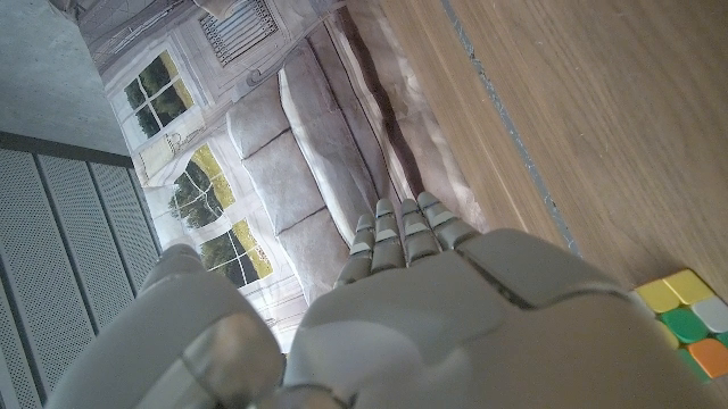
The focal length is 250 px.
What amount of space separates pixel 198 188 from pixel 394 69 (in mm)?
584

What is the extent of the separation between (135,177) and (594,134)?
1947 millimetres

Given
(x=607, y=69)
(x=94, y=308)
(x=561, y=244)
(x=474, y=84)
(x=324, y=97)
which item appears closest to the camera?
(x=607, y=69)

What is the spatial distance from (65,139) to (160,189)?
1024 mm

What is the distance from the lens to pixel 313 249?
576mm

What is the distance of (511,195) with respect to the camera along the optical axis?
0.39 metres

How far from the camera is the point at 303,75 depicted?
1.930 ft

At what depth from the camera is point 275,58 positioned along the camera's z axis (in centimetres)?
66.5

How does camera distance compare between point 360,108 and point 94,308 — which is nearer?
point 360,108

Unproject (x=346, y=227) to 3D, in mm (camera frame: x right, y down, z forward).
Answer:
(-27, 34, 567)

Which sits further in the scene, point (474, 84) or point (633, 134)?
point (474, 84)

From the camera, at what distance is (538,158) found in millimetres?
288

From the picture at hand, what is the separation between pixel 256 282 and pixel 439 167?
542 millimetres

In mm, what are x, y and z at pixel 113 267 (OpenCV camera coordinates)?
(-1153, 243, 1190)

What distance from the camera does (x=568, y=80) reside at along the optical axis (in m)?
0.21

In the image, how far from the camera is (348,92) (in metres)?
0.59

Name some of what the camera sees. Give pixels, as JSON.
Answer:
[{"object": "cube", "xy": [683, 324]}]

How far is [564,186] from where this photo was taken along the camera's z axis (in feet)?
0.88
